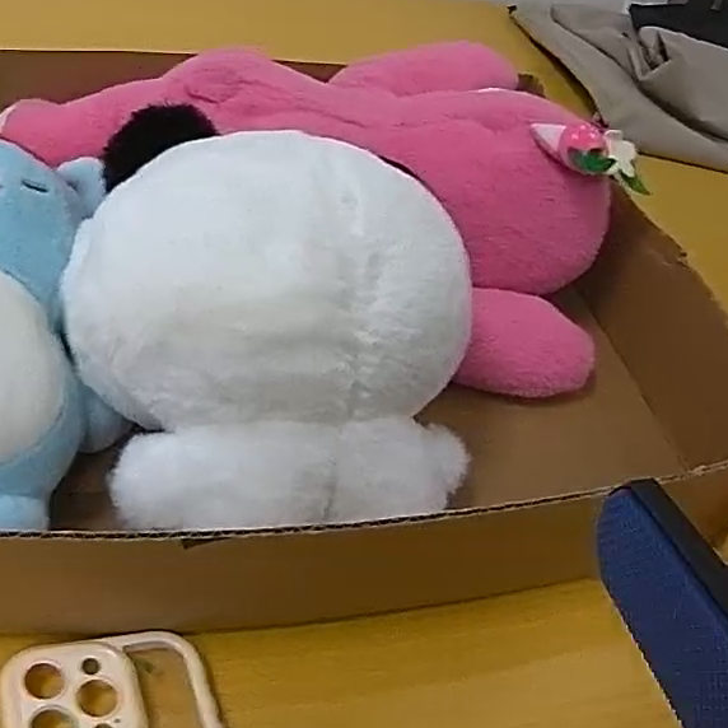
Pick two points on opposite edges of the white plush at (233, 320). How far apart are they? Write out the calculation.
Real span ≈ 15.2 cm
Endpoints: (63, 320), (472, 320)
Span in the image = 472 - 63 = 409 px
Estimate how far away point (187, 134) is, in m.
0.316
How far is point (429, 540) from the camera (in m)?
0.243
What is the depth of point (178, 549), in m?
0.221
